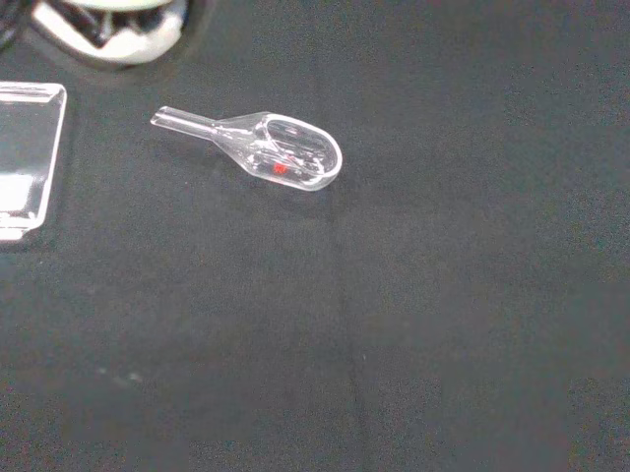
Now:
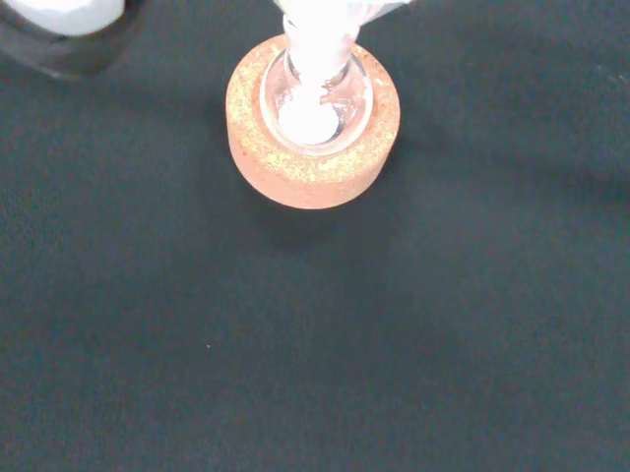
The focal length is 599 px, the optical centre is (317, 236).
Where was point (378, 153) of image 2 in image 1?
out of view
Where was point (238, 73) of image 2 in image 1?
out of view
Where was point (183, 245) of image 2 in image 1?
out of view
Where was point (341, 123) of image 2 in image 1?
out of view
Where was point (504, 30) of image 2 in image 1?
out of view
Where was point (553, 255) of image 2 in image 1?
out of view
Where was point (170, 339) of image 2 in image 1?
out of view
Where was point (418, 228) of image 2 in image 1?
out of view
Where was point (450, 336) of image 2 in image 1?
out of view
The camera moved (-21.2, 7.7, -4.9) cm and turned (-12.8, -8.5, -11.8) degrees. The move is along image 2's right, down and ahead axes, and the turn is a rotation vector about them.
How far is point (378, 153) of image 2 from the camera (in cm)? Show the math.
Match in image 1: out of view, so can't triangulate
Depth ~ 26.7 cm
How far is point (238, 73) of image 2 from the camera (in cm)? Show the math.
Match in image 1: out of view, so can't triangulate
Depth ~ 27.2 cm
